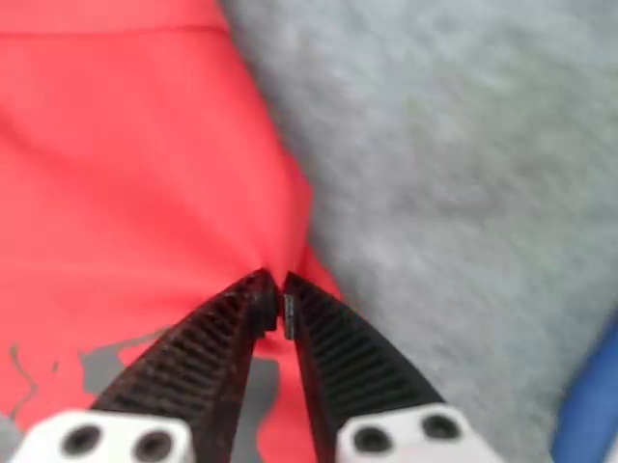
dist the red shirt at [126, 174] to the spot at pixel [402, 257]? Answer in mm. Leave out the unit.
90

Checking: how far is the spot at pixel [480, 175] from my camera right now? Answer in mm. Leave out the unit.
130

please estimate depth for the spot at pixel [252, 81]
Answer in mm. Leave out the unit.
117

Can you measure the spot at pixel [480, 175] to the spot at pixel [252, 81]? Answer in mm. Leave out the unit.
71

